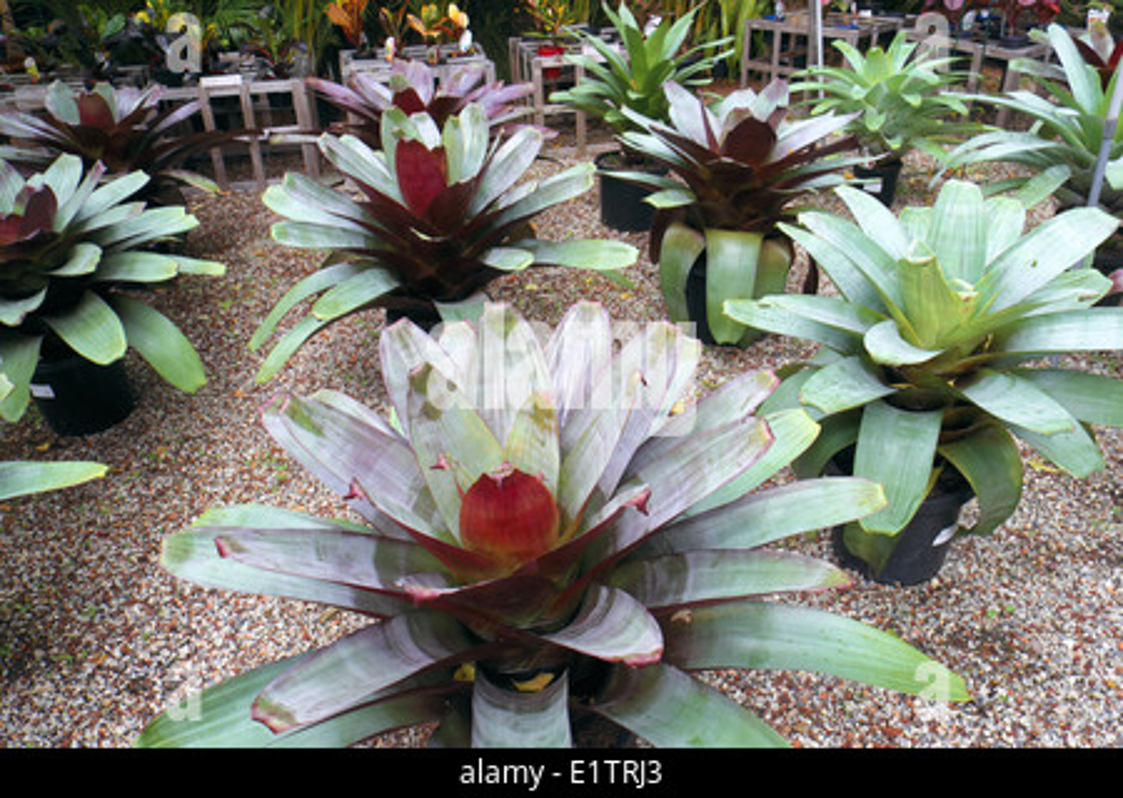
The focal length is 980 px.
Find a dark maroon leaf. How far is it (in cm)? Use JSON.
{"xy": [420, 175], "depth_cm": 201.2}
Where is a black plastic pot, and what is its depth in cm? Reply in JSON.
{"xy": [914, 537], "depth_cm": 172.0}
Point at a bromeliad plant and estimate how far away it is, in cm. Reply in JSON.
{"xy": [535, 552], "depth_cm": 112.5}
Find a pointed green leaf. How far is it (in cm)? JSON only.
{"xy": [807, 647], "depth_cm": 116.7}
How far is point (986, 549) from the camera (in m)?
1.89
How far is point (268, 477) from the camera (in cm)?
219.4
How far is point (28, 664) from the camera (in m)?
1.75
